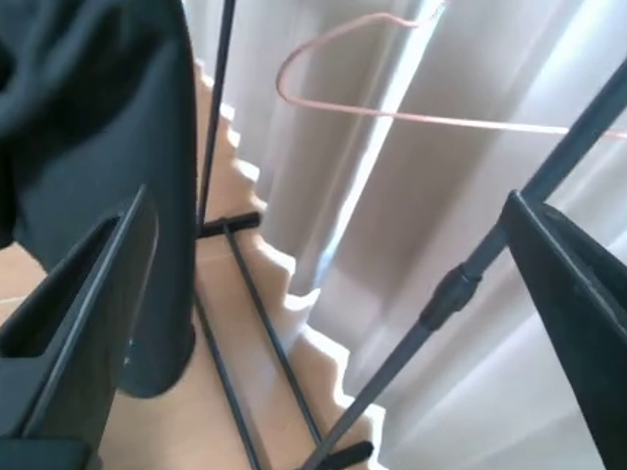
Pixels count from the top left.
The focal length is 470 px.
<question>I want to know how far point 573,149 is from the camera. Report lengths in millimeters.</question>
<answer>Approx. 343 millimeters.</answer>
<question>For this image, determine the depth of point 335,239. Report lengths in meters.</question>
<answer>Approx. 1.172 meters.</answer>
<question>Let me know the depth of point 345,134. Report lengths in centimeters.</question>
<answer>Approx. 105.8 centimeters.</answer>
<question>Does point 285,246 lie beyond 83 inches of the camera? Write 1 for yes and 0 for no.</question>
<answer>0</answer>
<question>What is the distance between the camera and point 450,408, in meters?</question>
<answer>Approx. 0.856 meters.</answer>
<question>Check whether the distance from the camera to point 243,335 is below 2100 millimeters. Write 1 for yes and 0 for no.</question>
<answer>1</answer>
